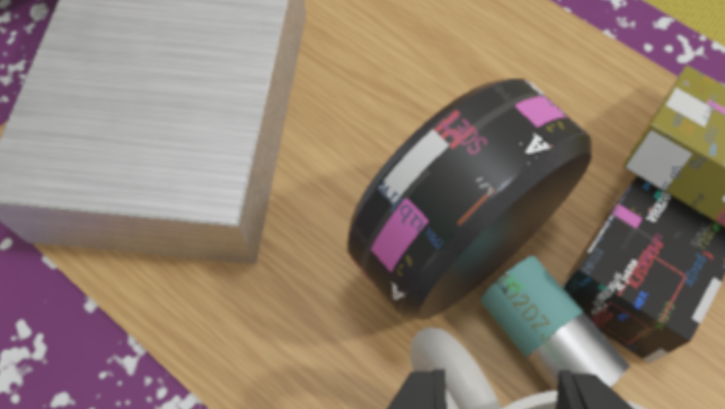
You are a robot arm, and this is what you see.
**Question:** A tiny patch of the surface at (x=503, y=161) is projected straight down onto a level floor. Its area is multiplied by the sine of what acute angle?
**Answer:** 86°

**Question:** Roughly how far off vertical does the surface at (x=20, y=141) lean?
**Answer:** 90°

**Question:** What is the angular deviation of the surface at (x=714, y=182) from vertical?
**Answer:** 29°

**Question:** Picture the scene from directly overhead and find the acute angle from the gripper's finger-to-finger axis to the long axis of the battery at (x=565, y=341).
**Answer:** 52°

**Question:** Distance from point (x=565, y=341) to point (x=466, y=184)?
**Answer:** 75 millimetres

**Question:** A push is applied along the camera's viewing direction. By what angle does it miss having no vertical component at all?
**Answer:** 64°

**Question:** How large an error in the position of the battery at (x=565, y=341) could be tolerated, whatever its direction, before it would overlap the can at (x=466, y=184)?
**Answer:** 5 millimetres

